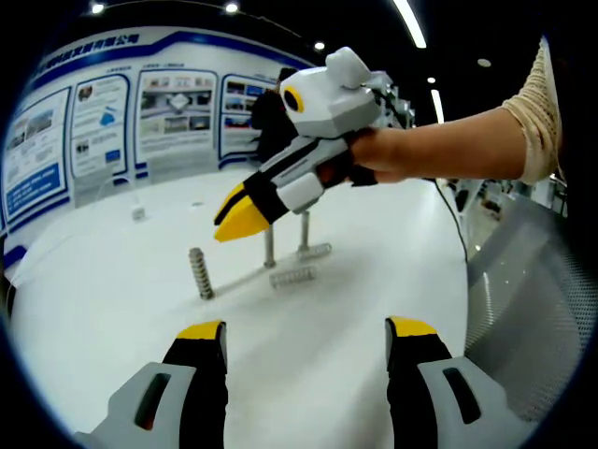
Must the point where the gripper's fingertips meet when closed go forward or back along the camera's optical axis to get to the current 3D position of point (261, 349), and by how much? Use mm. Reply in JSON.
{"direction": "forward", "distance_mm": 25}

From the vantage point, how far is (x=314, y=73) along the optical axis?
12.1 cm

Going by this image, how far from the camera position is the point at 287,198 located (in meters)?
0.148

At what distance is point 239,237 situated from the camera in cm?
16.2

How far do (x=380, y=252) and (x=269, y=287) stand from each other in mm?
184

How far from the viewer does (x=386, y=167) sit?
167mm

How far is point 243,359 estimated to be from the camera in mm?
129

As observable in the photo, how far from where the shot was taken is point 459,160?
0.148m

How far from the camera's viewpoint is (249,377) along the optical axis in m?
0.114

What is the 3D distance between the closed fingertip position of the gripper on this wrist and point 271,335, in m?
0.061

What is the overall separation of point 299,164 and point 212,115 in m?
2.315

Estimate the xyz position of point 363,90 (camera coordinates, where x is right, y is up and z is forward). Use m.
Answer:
(0.051, 0.116, 0.131)

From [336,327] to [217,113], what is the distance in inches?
95.77

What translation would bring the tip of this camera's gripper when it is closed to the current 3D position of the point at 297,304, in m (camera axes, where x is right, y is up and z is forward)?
(-0.008, -0.018, 0.078)

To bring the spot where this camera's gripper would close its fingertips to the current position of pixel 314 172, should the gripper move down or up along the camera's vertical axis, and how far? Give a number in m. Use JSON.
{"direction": "up", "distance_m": 0.100}

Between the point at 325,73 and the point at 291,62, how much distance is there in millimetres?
3258

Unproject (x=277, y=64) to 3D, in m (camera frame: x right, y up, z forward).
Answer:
(-0.349, 2.391, 2.120)

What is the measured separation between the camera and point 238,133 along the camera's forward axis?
7.122ft

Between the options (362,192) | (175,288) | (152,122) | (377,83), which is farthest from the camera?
(377,83)

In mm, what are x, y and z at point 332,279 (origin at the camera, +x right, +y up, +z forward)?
(37, -61, 234)

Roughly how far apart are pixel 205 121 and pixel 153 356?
2342 mm

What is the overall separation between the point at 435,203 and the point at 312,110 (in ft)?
2.363

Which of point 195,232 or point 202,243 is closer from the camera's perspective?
point 202,243

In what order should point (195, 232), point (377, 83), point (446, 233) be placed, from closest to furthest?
point (195, 232), point (446, 233), point (377, 83)

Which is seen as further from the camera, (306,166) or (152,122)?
(152,122)

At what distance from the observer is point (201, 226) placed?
1.158 feet

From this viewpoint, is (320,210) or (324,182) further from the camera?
(320,210)
